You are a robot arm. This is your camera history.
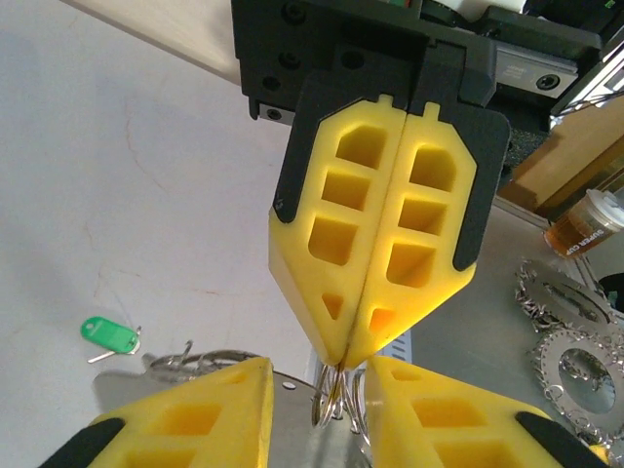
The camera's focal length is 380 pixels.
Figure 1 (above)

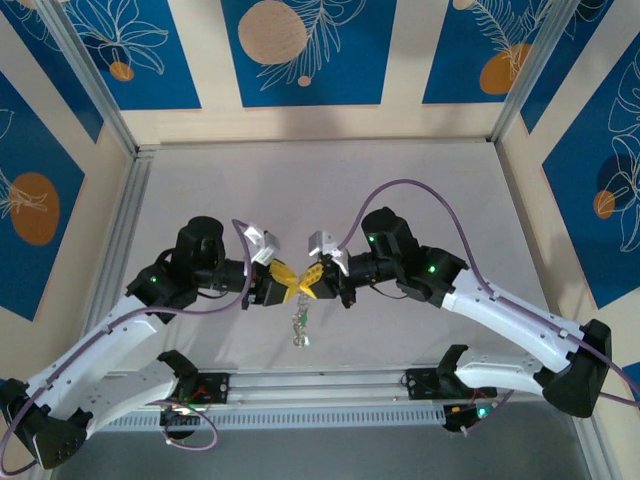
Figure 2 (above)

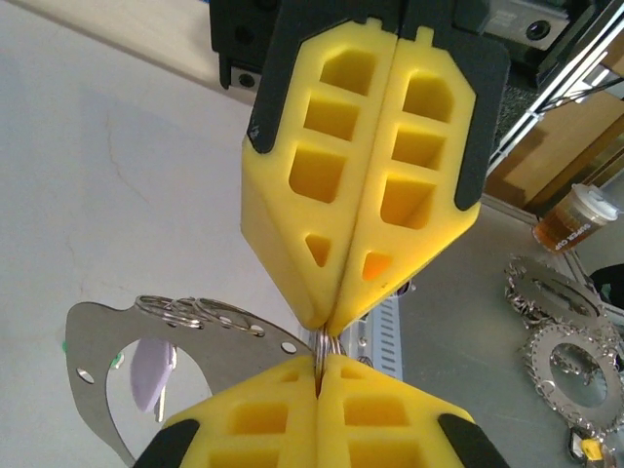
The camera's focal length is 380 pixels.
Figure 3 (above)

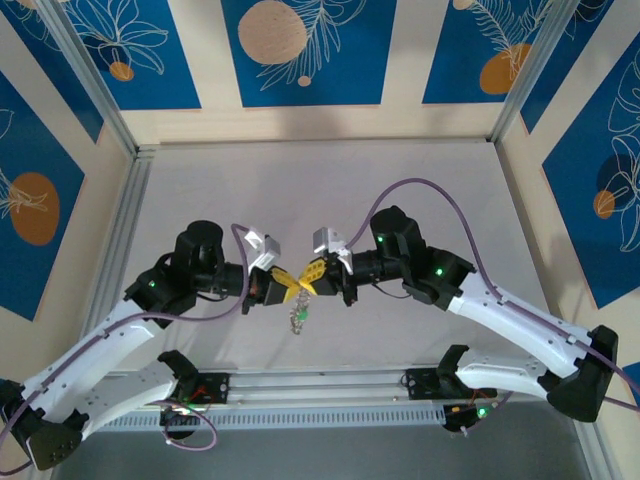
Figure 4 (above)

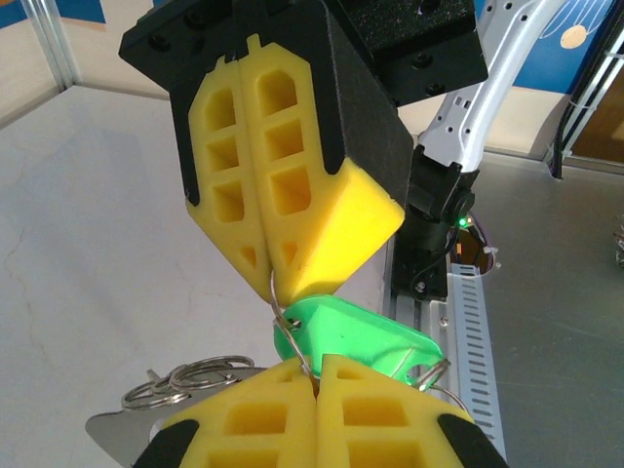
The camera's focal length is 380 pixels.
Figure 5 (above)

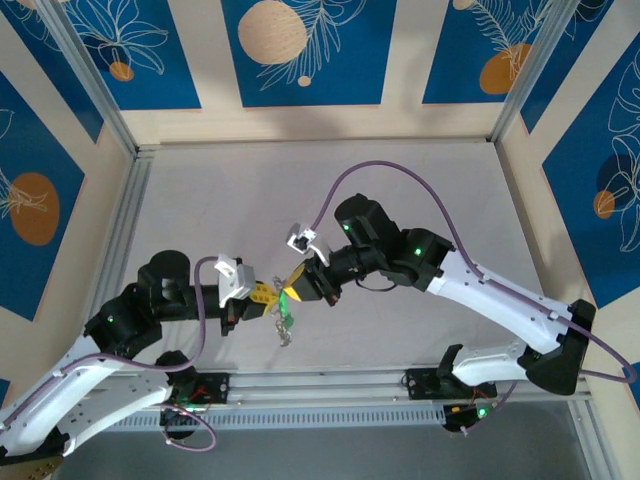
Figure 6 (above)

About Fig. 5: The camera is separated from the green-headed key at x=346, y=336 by 94 mm.
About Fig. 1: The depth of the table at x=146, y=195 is 454 mm.
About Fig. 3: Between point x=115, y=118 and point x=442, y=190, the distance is 580 mm.
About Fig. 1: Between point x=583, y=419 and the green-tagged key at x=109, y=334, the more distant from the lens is point x=583, y=419.
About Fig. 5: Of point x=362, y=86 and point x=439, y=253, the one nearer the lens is point x=362, y=86.
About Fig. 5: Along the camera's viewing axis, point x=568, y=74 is 637 mm out.
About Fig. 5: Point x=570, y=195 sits 654 mm from the camera.
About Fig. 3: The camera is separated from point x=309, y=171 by 80 mm.
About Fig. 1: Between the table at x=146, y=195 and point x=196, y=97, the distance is 243 mm.
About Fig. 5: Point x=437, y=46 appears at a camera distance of 112 mm.
